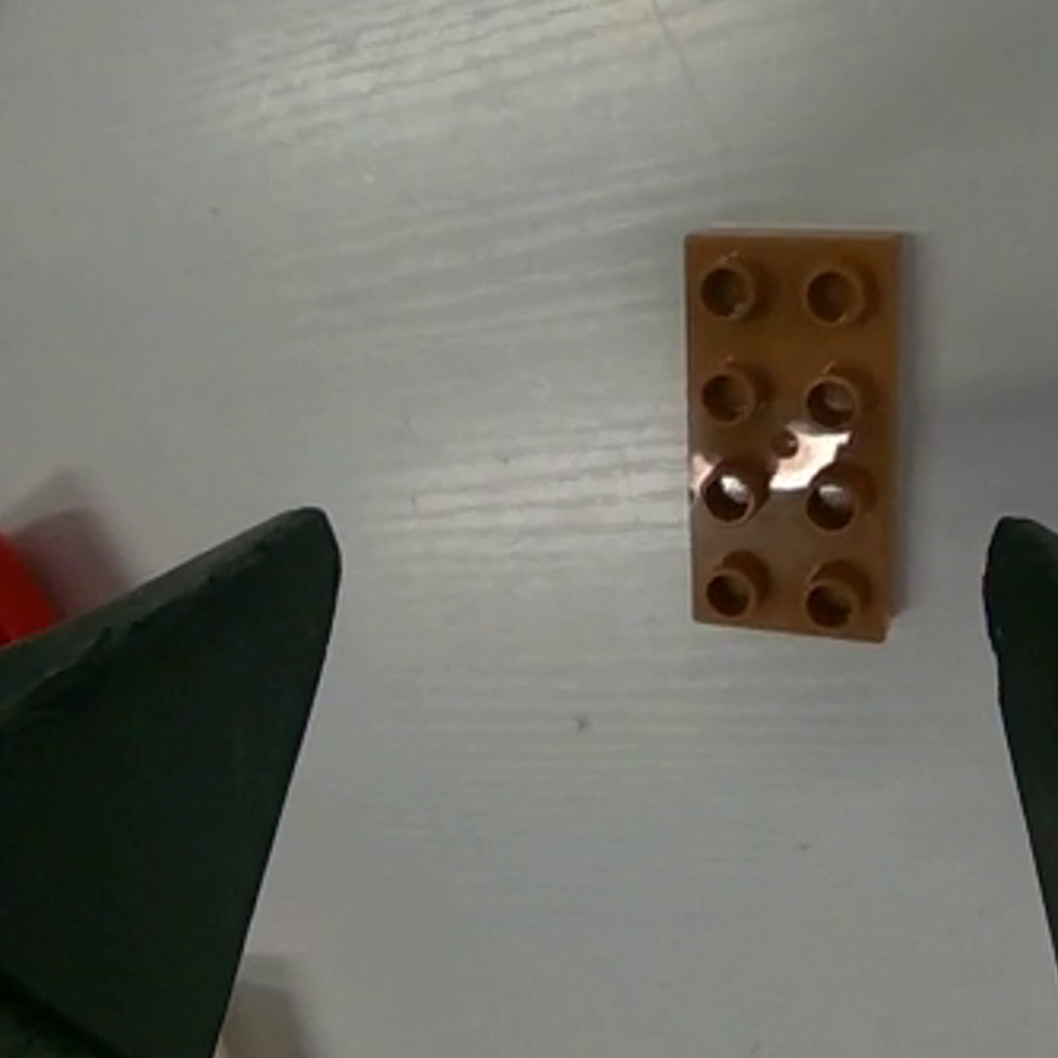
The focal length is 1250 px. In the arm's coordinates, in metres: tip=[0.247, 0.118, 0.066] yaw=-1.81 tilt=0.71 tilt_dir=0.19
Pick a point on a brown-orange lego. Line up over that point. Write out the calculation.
Brown-orange lego: at (790, 305)
Going straight down, the gripper lands at: (770, 444)
Error right in the image ≈ 0.003 m
Error up in the image ≈ 0.022 m
Image right, in the arm's axes = (cos(yaw), sin(yaw)) = (cos(-1.81), sin(-1.81)) = (-0.237, -0.972)
Image up, in the arm's axes = (-sin(yaw), cos(yaw)) = (0.972, -0.237)
Move = error right × image right + error up × image up = 0.003 × (-0.237, -0.972) + 0.022 × (0.972, -0.237) = (0.021, -0.008) m
Goal = tip + move = (0.247, 0.118) + (0.021, -0.008) = (0.268, 0.110) m
Distance to move = √(0.021² + (-0.008)²) = 0.022 m
Lined up before the move (within 0.02 m)? 0.022 ≥ 0.02, so no
